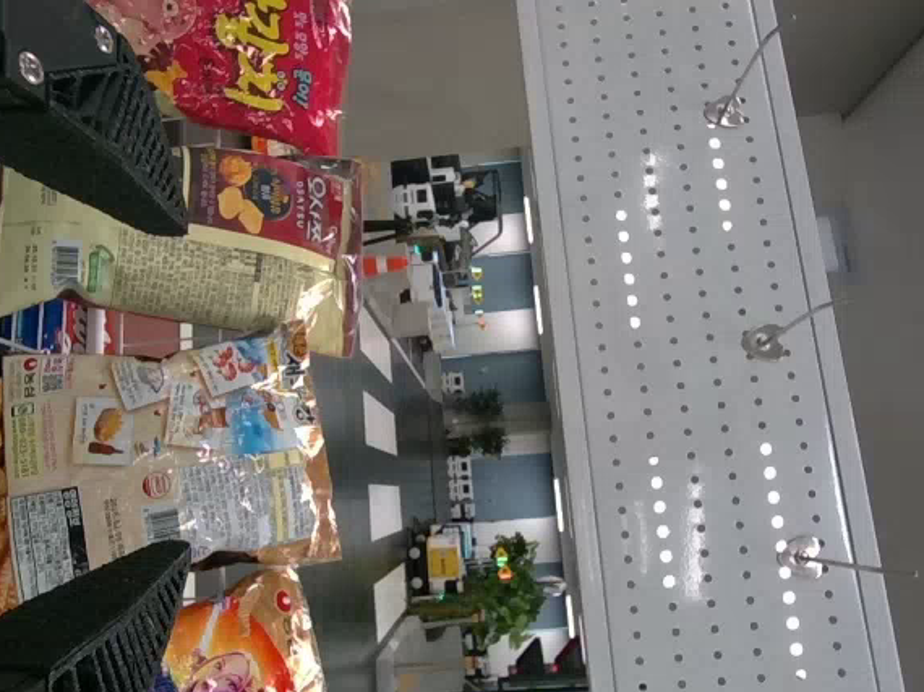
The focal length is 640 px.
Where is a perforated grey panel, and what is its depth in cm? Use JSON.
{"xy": [693, 389], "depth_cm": 43.0}
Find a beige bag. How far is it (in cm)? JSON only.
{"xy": [159, 462], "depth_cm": 37.9}
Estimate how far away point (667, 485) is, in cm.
42.2
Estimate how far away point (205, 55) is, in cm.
45.1
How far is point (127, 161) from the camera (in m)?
0.123
